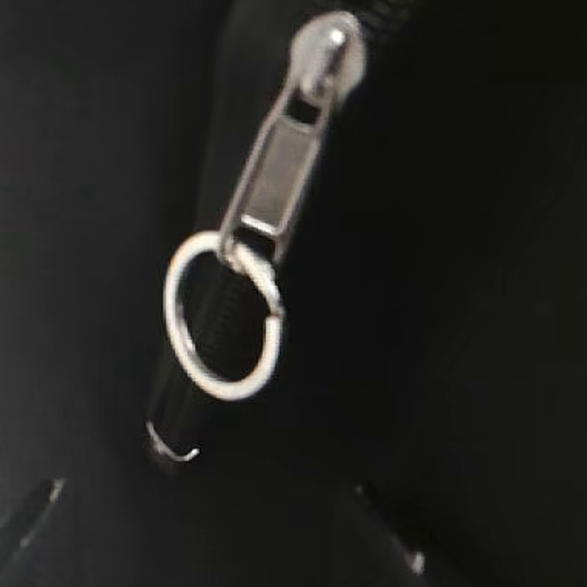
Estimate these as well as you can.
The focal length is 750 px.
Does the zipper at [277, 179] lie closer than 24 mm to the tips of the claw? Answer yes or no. no
